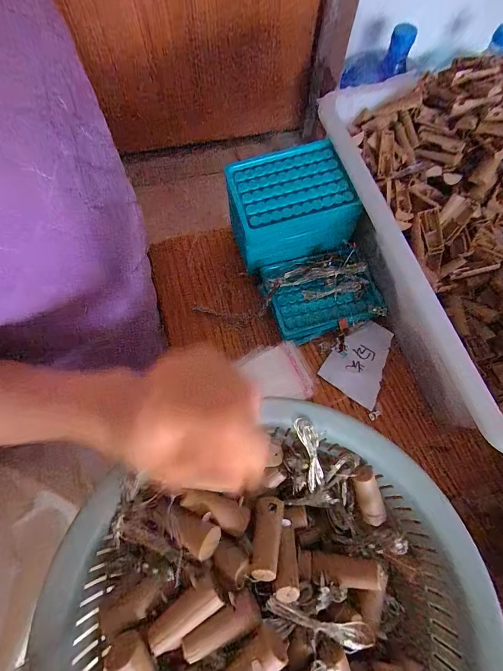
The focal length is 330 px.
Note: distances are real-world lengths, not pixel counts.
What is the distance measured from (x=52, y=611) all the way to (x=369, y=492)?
0.732 ft

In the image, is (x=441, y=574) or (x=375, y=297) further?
(x=375, y=297)

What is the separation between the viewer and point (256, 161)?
364mm

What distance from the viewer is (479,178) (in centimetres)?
35.3

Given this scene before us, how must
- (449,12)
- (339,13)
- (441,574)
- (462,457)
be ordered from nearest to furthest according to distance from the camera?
(441,574) → (462,457) → (449,12) → (339,13)

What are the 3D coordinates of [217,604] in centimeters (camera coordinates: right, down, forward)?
(-2.2, 17.2, 21.0)

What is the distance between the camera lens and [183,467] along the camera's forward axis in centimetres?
14.4

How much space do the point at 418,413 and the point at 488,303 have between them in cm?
14.3

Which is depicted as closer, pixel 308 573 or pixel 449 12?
pixel 308 573

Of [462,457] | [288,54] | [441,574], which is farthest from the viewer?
[288,54]

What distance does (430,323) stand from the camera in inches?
14.03

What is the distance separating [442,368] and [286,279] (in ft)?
0.639

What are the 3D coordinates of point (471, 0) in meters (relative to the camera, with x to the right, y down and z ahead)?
(0.522, -0.794, 0.779)

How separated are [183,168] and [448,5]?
74.9cm

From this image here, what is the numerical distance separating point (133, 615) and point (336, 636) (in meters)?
0.133

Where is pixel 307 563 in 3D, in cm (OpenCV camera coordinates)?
(4.3, 17.3, 25.0)

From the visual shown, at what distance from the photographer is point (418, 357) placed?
362 millimetres

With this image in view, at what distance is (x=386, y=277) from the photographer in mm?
370

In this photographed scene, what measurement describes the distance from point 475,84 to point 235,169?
268mm

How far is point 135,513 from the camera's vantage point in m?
0.239

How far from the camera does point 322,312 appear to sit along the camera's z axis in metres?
0.389

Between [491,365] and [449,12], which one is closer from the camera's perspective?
[491,365]

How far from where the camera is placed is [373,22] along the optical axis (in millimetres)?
784
